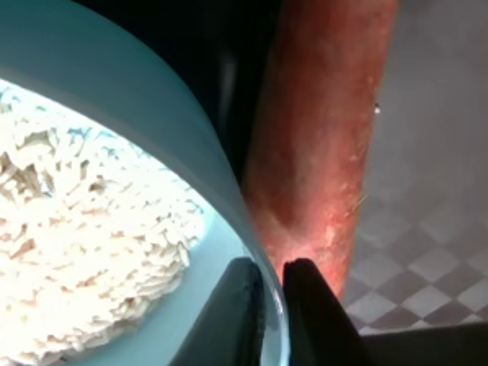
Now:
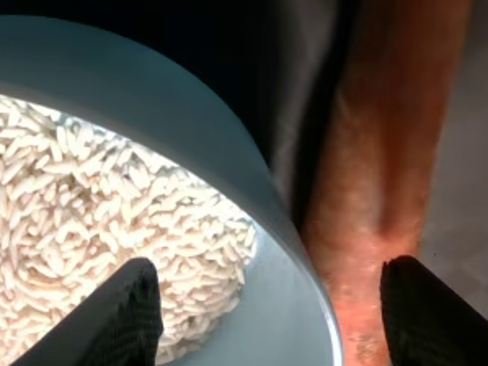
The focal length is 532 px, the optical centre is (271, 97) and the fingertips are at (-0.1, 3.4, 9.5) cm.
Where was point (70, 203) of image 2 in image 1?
[4, 186]
